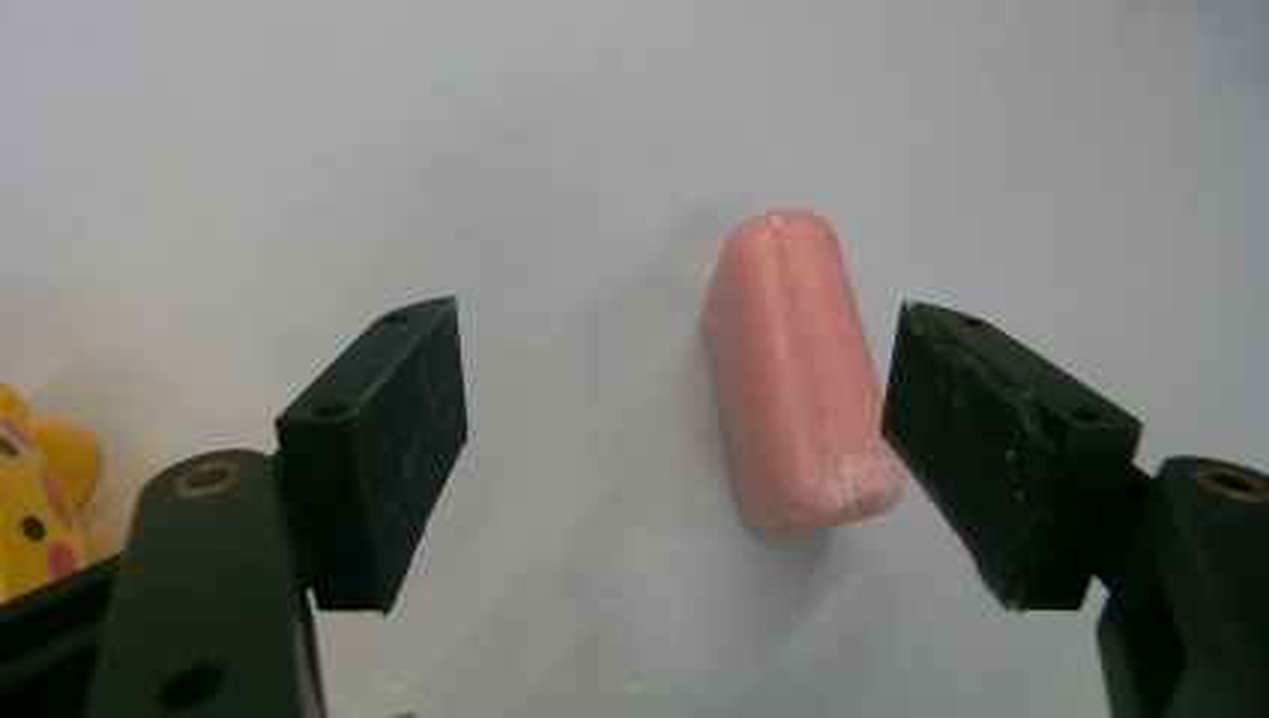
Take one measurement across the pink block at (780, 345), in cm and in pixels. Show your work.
Real span ≈ 7.7 cm
Endpoints: (746, 222), (831, 527)
Apparent span = √((831 − 746)² + (527 − 222)²) = 317 px
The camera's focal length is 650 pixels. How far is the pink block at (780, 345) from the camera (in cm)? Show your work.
Depth = focal length × real span / apparent span = 650 × 7.7 / 317 = 15.8 cm
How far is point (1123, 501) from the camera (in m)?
0.072
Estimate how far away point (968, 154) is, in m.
0.239
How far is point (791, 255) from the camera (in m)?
0.160
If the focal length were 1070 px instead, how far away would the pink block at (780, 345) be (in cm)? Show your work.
Depth = focal length × real span / apparent span = 1070 × 7.7 / 317 = 26.0 cm
